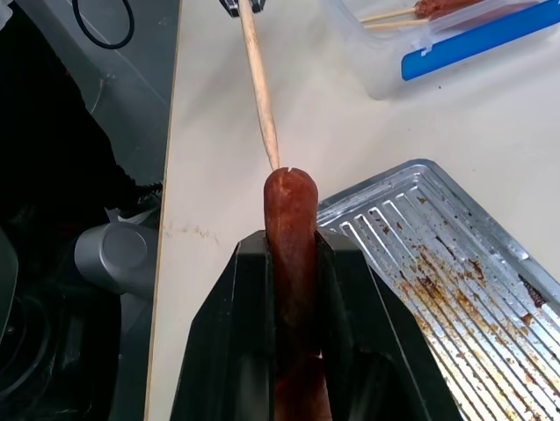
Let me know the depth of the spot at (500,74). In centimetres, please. Somewhere near 30.3 cm.
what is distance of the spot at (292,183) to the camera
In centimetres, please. About 8.9 cm from the camera.
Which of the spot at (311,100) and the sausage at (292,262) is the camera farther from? The spot at (311,100) lies farther out.
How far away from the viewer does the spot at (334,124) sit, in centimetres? About 32.5 cm.
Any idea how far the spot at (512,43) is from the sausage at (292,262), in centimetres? They're about 35.3 cm apart.
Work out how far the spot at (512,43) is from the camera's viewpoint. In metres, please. 0.315 m.
